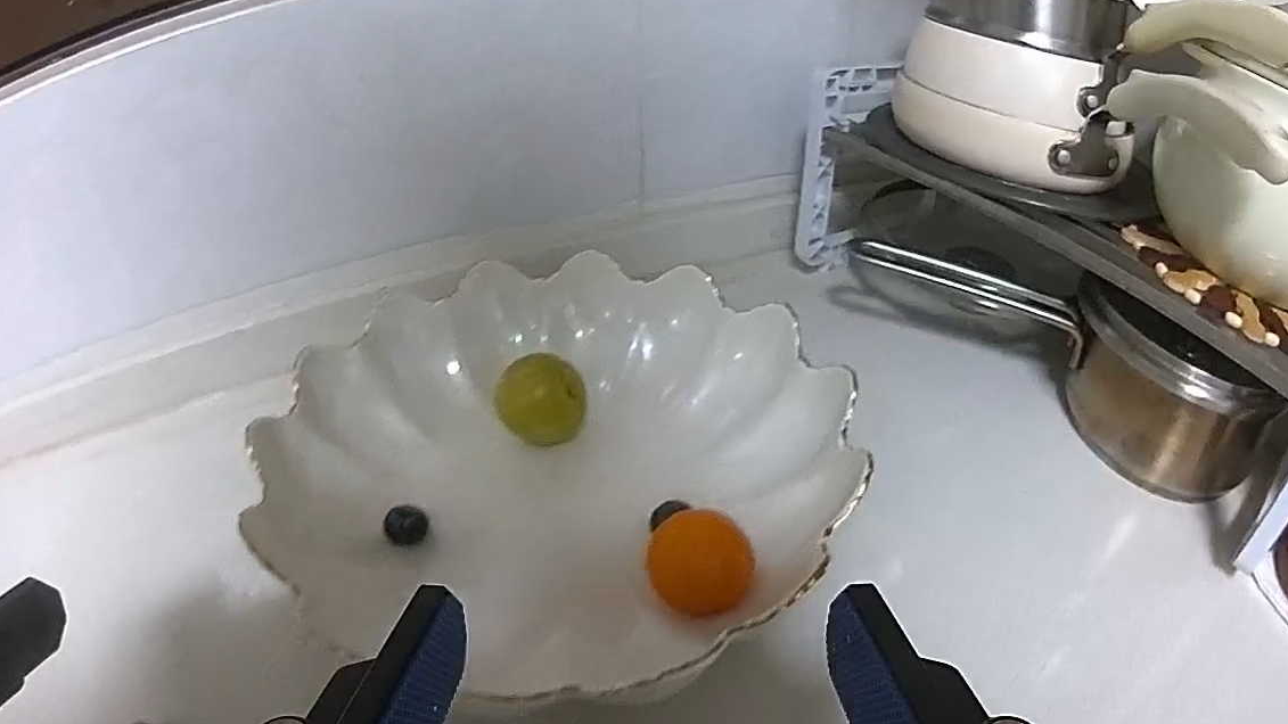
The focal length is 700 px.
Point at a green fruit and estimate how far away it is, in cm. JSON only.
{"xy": [540, 398], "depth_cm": 35.3}
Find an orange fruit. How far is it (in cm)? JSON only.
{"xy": [699, 561], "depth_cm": 27.3}
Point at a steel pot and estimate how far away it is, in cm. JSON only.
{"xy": [1172, 408], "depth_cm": 31.1}
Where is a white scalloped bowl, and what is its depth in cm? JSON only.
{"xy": [749, 352], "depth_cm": 37.4}
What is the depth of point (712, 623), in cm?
27.0
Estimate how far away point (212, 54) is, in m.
0.318
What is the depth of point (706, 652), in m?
0.217
